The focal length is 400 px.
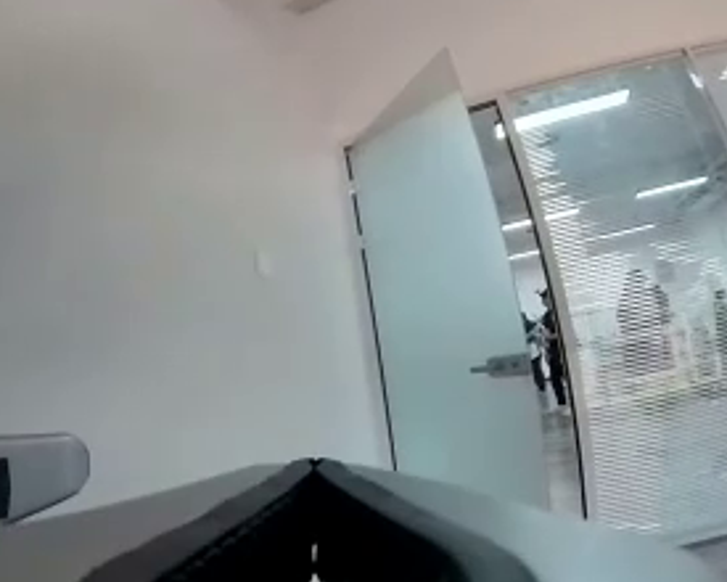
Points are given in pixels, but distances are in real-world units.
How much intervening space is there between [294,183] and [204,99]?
0.56 metres

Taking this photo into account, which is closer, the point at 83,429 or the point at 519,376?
the point at 83,429

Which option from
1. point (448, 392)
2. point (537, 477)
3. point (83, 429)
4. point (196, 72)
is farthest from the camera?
point (448, 392)

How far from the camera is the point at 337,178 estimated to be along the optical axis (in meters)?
2.09

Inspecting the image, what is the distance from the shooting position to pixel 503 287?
1.35 m

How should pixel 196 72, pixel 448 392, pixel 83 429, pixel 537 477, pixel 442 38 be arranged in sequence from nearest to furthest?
1. pixel 83 429
2. pixel 196 72
3. pixel 537 477
4. pixel 448 392
5. pixel 442 38

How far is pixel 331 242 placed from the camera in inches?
72.88

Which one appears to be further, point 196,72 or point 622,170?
point 622,170

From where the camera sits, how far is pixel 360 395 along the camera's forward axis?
1843 millimetres

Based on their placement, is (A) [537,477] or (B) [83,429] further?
(A) [537,477]

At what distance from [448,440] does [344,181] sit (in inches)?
54.54

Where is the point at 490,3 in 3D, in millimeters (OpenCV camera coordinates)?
(772, -1632, 1949)

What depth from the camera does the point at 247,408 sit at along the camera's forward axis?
3.385 ft

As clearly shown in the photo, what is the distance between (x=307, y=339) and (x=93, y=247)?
2.883ft

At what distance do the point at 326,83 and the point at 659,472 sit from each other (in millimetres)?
2683

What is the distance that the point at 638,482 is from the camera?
1.56m

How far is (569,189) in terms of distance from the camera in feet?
5.80

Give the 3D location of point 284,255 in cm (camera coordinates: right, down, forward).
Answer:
(-27.9, -12.5, 137.9)

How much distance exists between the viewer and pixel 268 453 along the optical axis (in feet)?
3.54

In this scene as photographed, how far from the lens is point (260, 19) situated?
154.6 centimetres

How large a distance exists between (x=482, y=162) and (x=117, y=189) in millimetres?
1190

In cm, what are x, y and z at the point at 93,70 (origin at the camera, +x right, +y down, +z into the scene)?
(-58.2, -48.0, 67.6)

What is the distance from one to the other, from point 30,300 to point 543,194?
6.422ft
